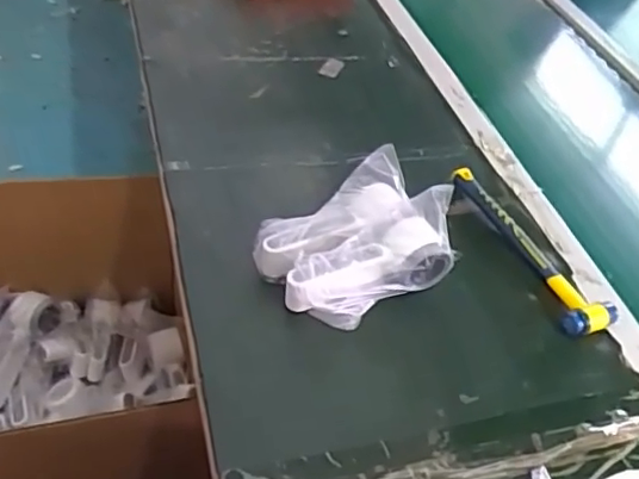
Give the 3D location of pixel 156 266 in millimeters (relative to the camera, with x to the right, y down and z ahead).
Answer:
(-248, 41, 1029)

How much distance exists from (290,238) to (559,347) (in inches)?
11.16

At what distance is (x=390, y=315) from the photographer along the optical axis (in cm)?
66.7

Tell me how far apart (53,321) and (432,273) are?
585mm

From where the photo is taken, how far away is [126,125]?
1977 mm

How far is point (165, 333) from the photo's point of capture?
1.046 metres

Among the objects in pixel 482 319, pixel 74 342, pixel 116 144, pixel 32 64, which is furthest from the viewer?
pixel 32 64

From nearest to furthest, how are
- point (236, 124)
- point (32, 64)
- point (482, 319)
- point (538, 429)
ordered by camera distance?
1. point (538, 429)
2. point (482, 319)
3. point (236, 124)
4. point (32, 64)

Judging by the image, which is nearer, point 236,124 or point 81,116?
point 236,124

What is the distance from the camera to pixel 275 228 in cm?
65.7

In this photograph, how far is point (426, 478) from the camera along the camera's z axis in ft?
1.759

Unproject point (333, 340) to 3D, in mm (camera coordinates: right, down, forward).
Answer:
(13, 95, 638)

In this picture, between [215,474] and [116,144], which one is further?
[116,144]

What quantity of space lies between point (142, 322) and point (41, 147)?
117.0 centimetres

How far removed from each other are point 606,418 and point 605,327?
0.105 metres

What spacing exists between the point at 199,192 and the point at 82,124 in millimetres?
1462

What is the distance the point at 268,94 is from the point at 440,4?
982mm

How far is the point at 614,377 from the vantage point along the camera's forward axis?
0.636 m

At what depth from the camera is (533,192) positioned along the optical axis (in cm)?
83.0

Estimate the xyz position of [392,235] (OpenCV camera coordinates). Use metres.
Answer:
(0.071, -0.004, 0.656)

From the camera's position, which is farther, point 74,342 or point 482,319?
point 74,342

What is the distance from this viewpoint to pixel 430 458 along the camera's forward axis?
55.3 centimetres

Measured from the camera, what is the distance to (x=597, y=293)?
2.292 feet
